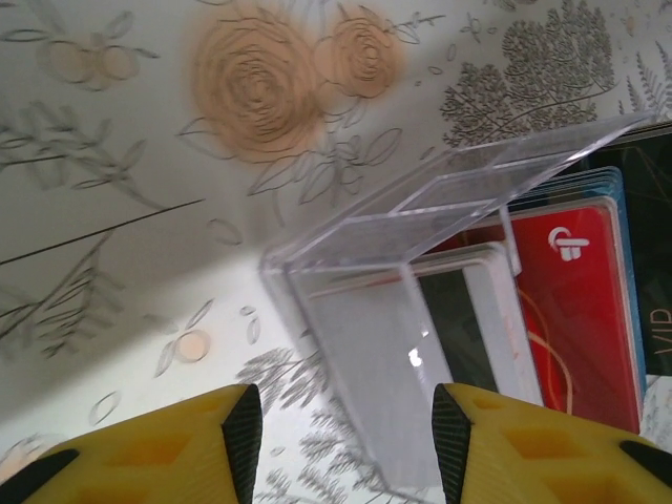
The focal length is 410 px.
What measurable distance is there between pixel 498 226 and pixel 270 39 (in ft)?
0.28

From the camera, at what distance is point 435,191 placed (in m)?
0.13

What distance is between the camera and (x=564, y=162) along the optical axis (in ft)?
0.38

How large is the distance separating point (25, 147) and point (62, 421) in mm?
66

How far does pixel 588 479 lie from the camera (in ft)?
0.18

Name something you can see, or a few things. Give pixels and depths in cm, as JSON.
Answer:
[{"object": "credit cards", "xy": [572, 305], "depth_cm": 11.7}]

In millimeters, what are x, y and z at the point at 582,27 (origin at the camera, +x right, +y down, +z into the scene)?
(130, -120, 217)

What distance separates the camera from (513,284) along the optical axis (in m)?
0.11

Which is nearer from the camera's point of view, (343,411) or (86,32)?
(86,32)

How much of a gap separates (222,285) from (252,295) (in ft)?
0.03

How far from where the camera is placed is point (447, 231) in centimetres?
10.3

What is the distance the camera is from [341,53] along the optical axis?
13.5 centimetres

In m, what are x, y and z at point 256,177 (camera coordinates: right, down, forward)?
(-0.025, -0.022, 0.123)

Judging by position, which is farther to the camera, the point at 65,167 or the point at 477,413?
the point at 65,167

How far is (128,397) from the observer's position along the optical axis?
0.11 m

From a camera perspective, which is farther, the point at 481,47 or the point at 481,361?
the point at 481,47

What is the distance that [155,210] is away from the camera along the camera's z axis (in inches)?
4.24

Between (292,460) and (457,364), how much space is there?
6.7cm
